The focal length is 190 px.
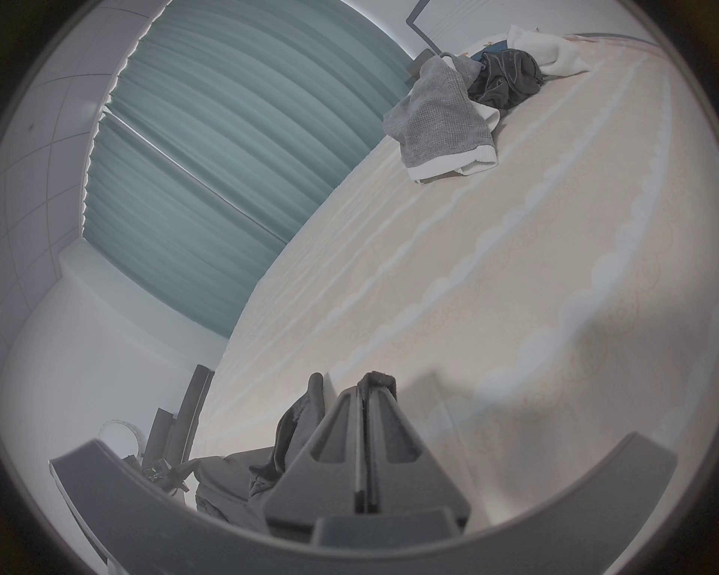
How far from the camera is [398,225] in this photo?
0.238 m

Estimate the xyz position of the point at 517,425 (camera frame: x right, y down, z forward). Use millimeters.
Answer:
(71, 61, 60)

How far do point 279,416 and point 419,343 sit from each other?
19.6 centimetres

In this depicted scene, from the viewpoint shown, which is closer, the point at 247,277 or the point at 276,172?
the point at 276,172

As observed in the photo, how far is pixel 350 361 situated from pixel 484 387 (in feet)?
0.370

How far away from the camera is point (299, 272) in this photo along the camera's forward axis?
0.491 meters

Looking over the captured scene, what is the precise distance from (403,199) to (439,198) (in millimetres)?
79

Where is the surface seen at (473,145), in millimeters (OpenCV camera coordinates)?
(128, -160, 167)

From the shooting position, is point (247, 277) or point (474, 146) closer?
point (474, 146)

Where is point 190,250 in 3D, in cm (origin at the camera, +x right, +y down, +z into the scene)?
(-158.8, -35.3, 144.6)

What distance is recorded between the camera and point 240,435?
0.839ft

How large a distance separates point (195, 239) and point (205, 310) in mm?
878

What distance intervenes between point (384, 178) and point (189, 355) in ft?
8.627

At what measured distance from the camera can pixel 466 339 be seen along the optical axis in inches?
4.07

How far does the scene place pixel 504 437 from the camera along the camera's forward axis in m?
0.061

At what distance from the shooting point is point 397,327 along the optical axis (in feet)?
0.490

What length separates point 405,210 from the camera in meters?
0.245

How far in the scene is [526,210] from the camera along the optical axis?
10.8 cm

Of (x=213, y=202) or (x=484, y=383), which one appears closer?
(x=484, y=383)

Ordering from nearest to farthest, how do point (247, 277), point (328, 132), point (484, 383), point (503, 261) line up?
point (484, 383), point (503, 261), point (328, 132), point (247, 277)

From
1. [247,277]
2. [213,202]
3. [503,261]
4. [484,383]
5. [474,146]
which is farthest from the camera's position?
[247,277]

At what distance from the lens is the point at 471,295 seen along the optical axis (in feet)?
0.377

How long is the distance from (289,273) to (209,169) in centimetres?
136.7
